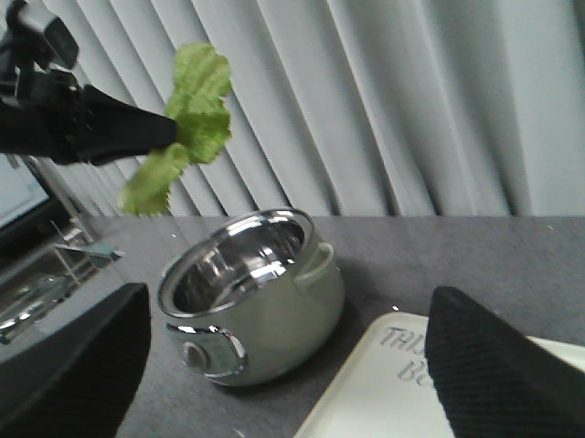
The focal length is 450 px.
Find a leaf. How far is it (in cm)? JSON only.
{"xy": [144, 193], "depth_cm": 36.3}
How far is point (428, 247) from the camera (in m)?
0.708
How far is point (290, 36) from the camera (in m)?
0.734
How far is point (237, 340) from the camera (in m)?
0.534
